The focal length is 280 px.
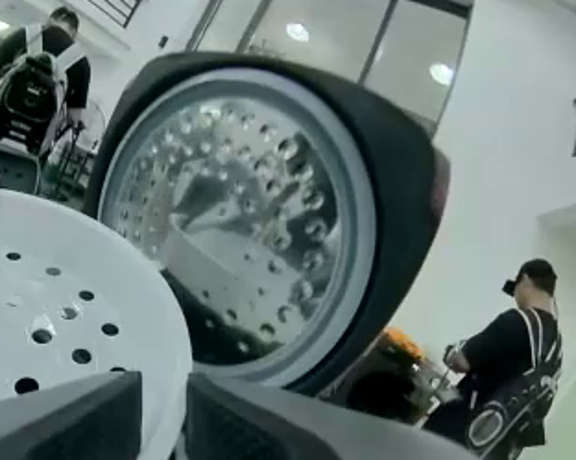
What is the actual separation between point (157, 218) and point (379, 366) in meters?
2.03

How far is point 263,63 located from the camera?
17.5cm

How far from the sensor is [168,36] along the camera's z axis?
134.89 inches

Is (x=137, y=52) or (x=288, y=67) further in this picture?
(x=137, y=52)

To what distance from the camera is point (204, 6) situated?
11.623 feet

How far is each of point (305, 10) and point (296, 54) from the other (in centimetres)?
74.3

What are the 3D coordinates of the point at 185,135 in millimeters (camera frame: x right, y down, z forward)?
(-75, -75, 200)

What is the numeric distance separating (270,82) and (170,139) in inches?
3.55

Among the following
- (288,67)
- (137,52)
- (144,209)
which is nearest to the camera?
(288,67)

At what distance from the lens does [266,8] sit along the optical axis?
348.3 centimetres

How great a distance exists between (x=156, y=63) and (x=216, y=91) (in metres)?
0.07

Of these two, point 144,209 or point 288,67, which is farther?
point 144,209

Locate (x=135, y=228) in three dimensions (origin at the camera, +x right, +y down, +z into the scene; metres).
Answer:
(-0.130, -0.002, 0.216)

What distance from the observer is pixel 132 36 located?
360.6 centimetres

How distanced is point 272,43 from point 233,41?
595mm

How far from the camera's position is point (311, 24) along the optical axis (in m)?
3.32

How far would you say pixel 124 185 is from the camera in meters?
0.22

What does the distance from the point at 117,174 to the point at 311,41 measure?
3.86 meters

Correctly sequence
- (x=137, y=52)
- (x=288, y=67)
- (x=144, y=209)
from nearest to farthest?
(x=288, y=67), (x=144, y=209), (x=137, y=52)

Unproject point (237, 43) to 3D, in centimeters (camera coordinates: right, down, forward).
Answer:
(-51.8, -260.9, 352.8)

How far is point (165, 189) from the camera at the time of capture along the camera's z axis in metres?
0.21

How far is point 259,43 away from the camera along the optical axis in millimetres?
3463
